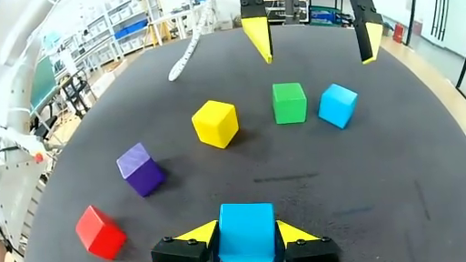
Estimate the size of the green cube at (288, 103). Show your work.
Physical span ≈ 3.4 cm
Opposite edges: (272, 103), (307, 103)
Span in pixels = 307 - 272 = 35 px
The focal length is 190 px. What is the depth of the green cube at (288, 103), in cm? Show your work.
Distance = focal length · physical span / span in pixels = 190 · 3.4 / 35 = 18.5 cm
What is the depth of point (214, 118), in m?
0.162
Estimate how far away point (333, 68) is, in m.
0.267
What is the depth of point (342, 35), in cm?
39.2
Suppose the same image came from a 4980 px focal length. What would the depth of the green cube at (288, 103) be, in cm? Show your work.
Distance = focal length · physical span / span in pixels = 4980 · 3.4 / 35 = 483.8 cm
